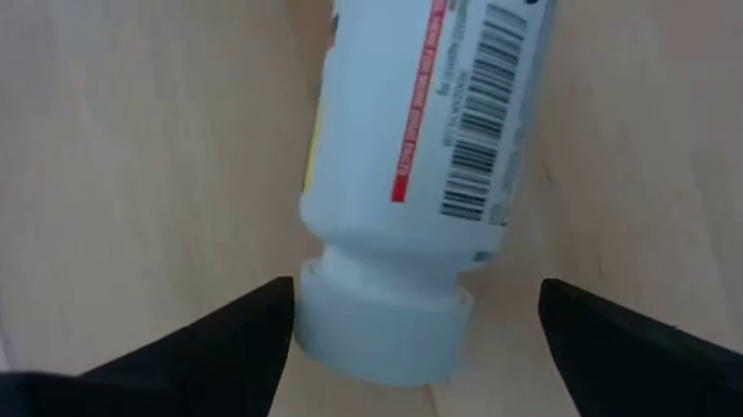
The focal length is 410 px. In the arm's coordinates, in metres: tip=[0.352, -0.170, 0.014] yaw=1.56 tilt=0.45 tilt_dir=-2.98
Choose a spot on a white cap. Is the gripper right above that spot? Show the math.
White cap: pixel (387, 341)
Going straight down, the gripper lands at: (426, 300)
Error right in the image ≈ -0.008 m
Error up in the image ≈ -0.007 m
Image right, in the arm's axes = (cos(yaw), sin(yaw)) = (cos(1.56), sin(1.56)) = (0.011, 1.000)
Image up, in the arm's axes = (-sin(yaw), cos(yaw)) = (-1.000, 0.011)
Move = error right * image right + error up * image up = -0.008 * (0.011, 1.000) + (-0.007) * (-1.000, 0.011) = (0.007, -0.008) m
Target = tip + move = (0.352, -0.170) + (0.007, -0.008) = (0.359, -0.178) m
Length of the move = sqrt(0.007^2 + (-0.008)^2) = 0.011 m
Lined up (within 0.02 m)? 0.011 < 0.02, so yes
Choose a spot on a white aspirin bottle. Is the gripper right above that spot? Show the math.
White aspirin bottle: pixel (434, 60)
Going straight down, the gripper lands at: (426, 300)
Error right in the image ≈ 0.002 m
Error up in the image ≈ 0.047 m
Image right, in the arm's axes = (cos(yaw), sin(yaw)) = (cos(1.56), sin(1.56)) = (0.011, 1.000)
Image up, in the arm's axes = (-sin(yaw), cos(yaw)) = (-1.000, 0.011)
Move = error right * image right + error up * image up = 0.002 * (0.011, 1.000) + 0.047 * (-1.000, 0.011) = (-0.047, 0.003) m
Target = tip + move = (0.352, -0.170) + (-0.047, 0.003) = (0.305, -0.167) m
Length of the move = sqrt((-0.047)^2 + 0.003^2) = 0.047 m
Lined up (within 0.02 m)? 0.047 >= 0.02, so no
